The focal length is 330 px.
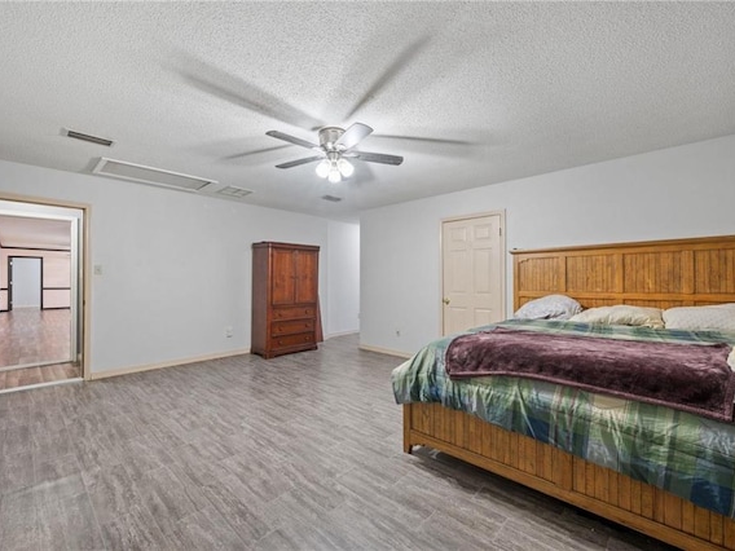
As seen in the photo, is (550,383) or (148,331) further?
(148,331)

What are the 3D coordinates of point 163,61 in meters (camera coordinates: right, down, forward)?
(-1.17, -1.22, 1.91)

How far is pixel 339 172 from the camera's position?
2.82 m

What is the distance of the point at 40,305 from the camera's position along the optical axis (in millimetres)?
11551

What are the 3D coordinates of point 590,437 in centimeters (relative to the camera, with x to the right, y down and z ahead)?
(106, 77, 158)

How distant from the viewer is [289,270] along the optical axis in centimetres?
550

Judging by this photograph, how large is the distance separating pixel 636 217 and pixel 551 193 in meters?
0.87

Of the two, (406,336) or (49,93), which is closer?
(49,93)

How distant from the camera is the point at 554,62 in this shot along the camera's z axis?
1.92 metres

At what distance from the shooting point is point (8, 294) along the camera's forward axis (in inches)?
431

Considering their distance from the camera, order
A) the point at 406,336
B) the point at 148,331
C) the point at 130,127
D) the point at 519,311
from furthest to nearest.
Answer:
the point at 406,336, the point at 148,331, the point at 519,311, the point at 130,127

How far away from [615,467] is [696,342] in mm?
1243

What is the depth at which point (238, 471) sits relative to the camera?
7.01 feet

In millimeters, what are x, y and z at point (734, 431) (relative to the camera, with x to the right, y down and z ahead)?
(1418, 602, 1290)

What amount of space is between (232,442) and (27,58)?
8.88ft

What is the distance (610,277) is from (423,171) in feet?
7.46

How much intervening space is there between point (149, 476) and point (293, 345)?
342 cm

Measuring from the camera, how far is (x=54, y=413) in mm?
3038

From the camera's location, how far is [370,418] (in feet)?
9.65

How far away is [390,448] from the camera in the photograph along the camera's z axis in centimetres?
243

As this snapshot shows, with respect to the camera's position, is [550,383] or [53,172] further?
[53,172]

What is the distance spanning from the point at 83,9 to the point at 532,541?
3251mm

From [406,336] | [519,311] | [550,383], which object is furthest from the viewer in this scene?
[406,336]
